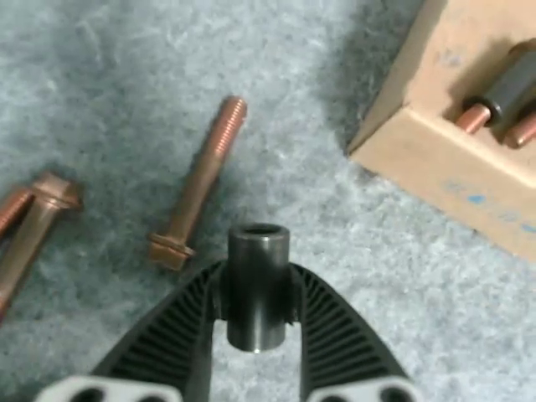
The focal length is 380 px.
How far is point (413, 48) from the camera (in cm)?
14.4
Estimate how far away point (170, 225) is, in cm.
14.1
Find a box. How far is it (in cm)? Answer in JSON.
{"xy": [456, 188], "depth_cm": 13.9}
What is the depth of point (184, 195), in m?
0.145
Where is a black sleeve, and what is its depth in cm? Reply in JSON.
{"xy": [258, 289], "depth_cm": 11.0}
